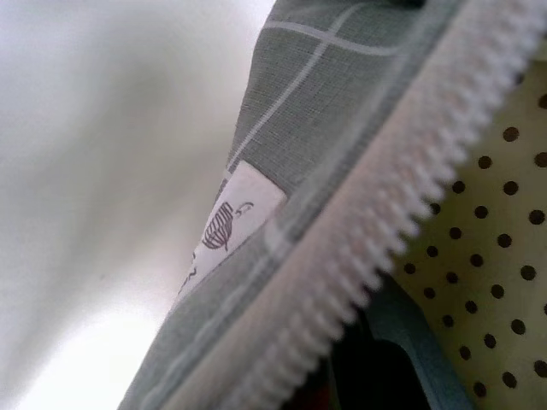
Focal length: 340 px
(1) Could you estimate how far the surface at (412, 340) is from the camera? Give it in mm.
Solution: Maybe 60mm.
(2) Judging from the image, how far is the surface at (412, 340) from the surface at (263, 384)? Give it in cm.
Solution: ~2.8cm
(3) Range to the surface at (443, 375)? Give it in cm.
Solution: It's 5.8cm away.
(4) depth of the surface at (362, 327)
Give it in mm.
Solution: Maybe 63mm.
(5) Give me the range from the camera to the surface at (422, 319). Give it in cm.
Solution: The camera is 6.8cm from the surface at (422, 319).
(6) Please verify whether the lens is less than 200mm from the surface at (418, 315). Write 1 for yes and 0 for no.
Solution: 1
